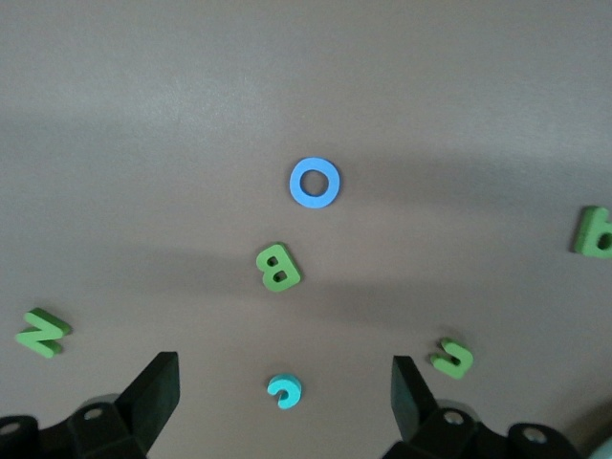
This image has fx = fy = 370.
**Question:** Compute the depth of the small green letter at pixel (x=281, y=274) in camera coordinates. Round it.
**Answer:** 10 inches

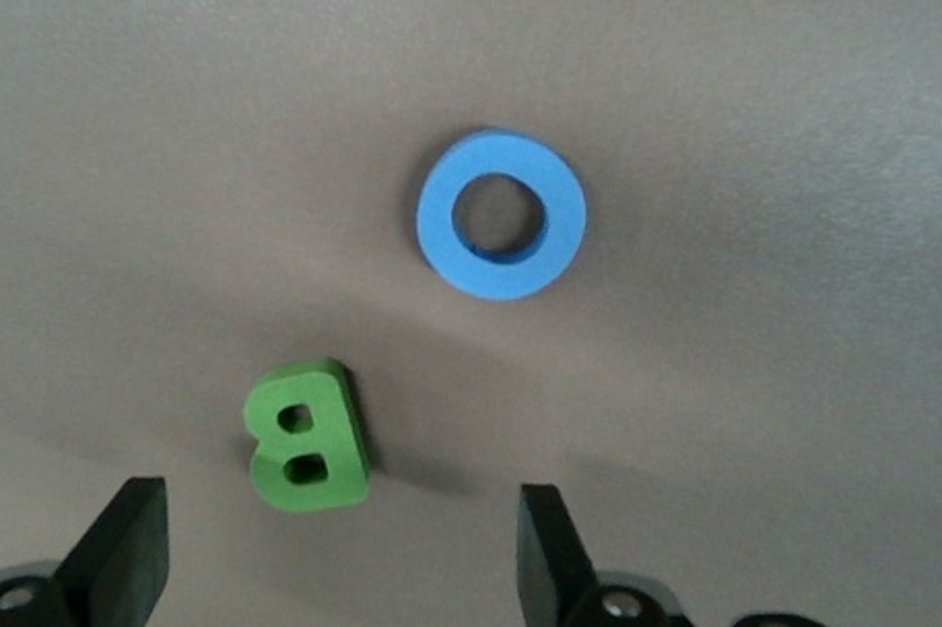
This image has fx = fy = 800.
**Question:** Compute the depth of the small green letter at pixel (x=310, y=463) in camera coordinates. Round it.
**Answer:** 7 inches

